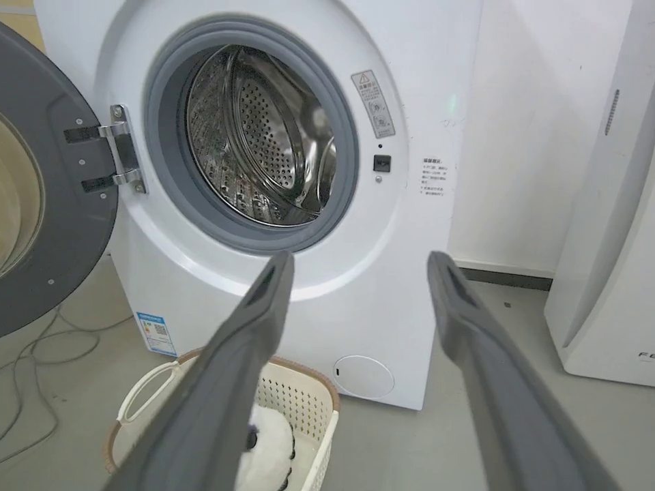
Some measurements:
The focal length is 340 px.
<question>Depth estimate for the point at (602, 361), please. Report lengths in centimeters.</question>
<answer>63.1cm</answer>
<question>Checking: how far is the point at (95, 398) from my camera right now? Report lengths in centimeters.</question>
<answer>71.6cm</answer>
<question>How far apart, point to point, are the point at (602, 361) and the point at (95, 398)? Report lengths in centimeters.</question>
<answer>104.6cm</answer>
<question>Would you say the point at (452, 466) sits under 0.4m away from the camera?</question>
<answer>nope</answer>
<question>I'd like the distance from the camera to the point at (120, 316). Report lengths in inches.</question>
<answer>37.6in</answer>
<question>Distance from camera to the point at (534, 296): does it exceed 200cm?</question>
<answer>nope</answer>
